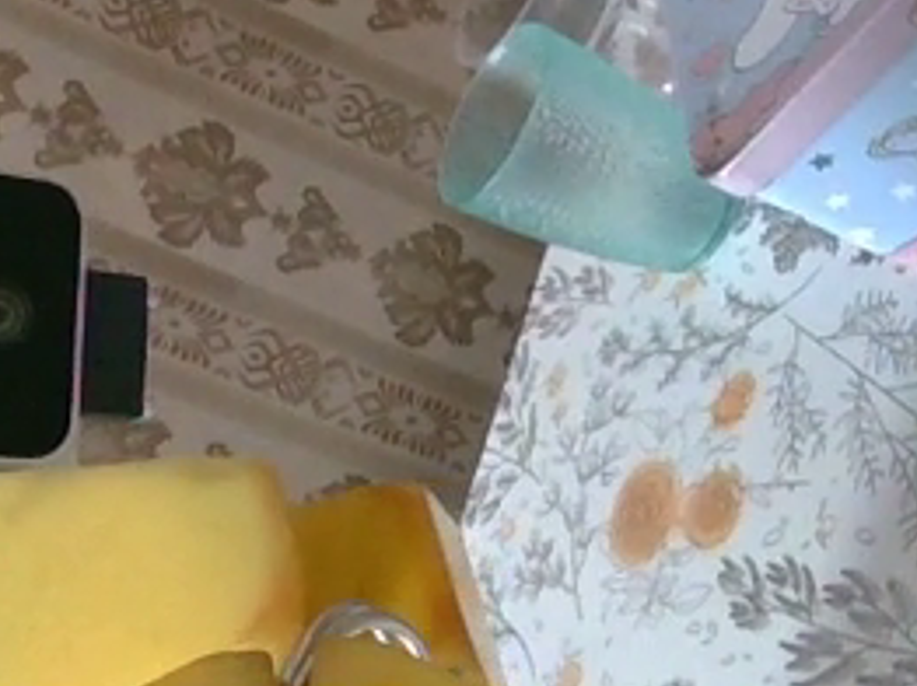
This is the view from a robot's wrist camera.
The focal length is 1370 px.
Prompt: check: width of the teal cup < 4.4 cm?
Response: no

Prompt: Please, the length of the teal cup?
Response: ~11.4 cm

